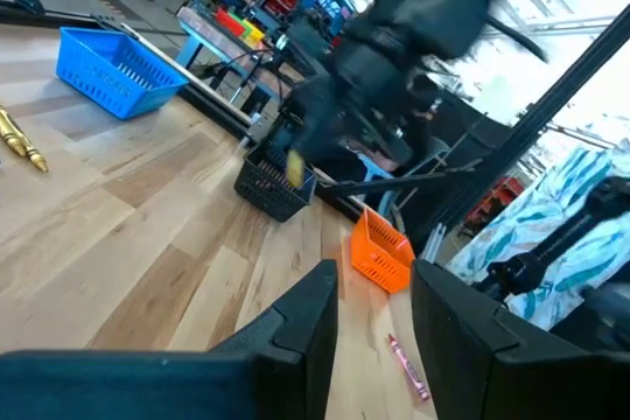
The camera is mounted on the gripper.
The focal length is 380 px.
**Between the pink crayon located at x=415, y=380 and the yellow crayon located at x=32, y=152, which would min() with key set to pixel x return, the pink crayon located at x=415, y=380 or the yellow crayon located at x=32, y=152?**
The yellow crayon

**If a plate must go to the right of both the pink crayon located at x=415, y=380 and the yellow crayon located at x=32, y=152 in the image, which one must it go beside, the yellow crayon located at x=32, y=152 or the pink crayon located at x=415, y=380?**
The pink crayon

